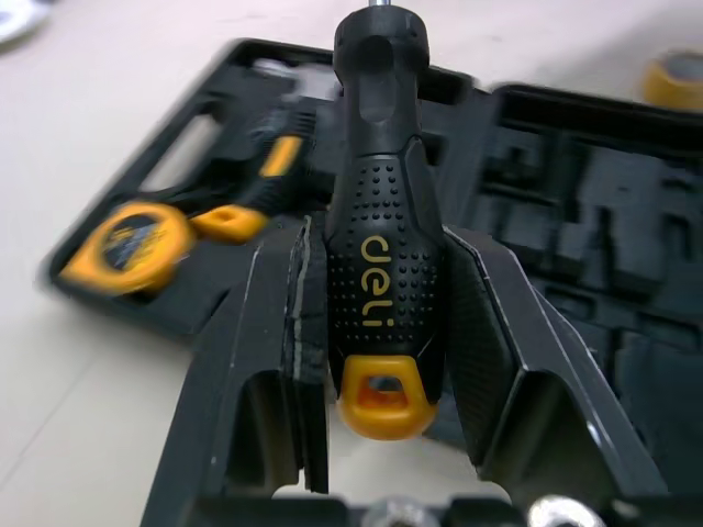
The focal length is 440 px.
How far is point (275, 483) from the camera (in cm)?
6.1
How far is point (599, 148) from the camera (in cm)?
23.6
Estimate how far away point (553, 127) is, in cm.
24.6
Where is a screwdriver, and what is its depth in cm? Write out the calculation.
Location: (385, 235)
Opposite edges: (328, 222), (440, 218)
Size in the image = √((440 - 328)² + (222 - 218)²) = 112 px
Actual size ≈ 2.1 cm
Distance = focal length × actual size / size in the image = 440 × 2.1 / 112 = 8.2 cm
